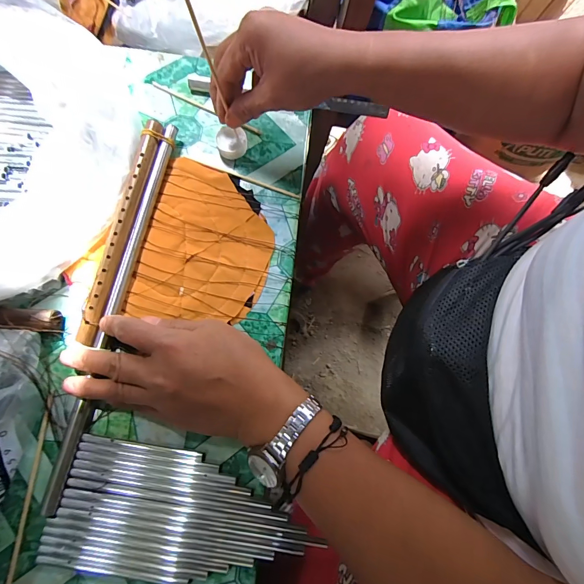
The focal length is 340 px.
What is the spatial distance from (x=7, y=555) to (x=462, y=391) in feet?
1.234

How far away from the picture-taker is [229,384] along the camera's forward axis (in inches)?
9.54

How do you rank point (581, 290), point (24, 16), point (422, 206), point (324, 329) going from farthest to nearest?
point (324, 329) > point (422, 206) > point (24, 16) > point (581, 290)

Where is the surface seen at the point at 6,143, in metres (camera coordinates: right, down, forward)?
(-0.252, -0.131, 0.296)

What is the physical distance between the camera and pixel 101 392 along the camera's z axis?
259 millimetres

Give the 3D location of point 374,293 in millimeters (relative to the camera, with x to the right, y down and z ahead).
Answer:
(224, 3, 916)

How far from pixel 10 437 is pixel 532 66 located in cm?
50.3

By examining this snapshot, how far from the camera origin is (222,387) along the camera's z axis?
242 millimetres

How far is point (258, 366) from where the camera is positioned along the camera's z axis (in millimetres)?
254

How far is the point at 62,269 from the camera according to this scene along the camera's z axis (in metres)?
0.294

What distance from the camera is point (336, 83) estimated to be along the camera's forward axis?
0.256 meters

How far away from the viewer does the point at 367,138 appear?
0.425 m

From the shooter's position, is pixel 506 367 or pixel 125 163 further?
pixel 125 163

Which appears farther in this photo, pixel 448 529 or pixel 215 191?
pixel 215 191

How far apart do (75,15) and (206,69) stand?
0.181m

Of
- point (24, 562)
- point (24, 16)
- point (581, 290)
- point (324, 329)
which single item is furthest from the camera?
point (324, 329)

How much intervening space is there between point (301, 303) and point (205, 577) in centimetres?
68.6

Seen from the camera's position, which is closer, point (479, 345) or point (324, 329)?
point (479, 345)

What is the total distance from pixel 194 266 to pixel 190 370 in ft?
0.341

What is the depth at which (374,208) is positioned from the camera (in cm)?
44.7

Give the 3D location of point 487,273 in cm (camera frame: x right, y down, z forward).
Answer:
(18.6, -1.7, 31.9)

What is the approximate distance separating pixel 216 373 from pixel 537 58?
0.347 m

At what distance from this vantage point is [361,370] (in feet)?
2.879
